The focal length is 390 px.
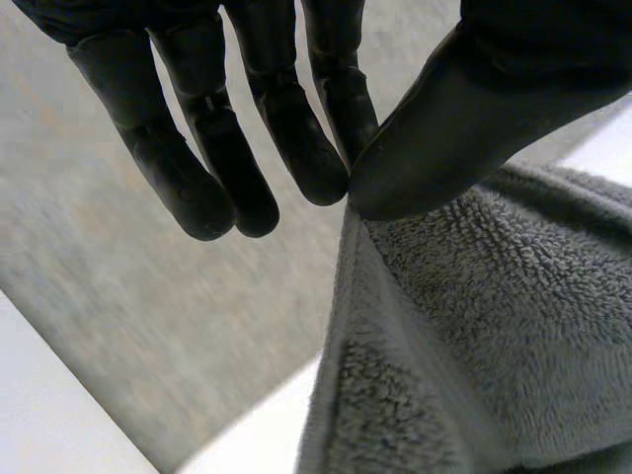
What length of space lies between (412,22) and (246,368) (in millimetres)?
697

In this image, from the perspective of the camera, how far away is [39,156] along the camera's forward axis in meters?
0.616

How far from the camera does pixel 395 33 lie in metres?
0.707

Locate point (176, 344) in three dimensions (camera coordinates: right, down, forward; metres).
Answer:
(-0.238, 0.176, 0.655)

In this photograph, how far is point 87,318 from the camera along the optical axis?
631mm

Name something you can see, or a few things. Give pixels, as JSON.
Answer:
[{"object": "towel", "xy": [474, 327]}]

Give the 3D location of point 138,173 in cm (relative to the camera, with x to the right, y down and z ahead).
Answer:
(-29.5, -11.1, 64.0)

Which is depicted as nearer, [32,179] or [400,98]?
[32,179]

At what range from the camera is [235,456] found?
0.571 m

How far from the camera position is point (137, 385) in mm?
646

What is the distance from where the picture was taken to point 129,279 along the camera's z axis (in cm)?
64.1

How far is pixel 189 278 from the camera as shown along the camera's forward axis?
65.6 cm

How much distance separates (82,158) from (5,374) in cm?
33.5

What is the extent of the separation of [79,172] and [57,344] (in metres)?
0.282

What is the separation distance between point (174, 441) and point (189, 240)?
0.346 meters

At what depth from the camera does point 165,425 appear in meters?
0.655
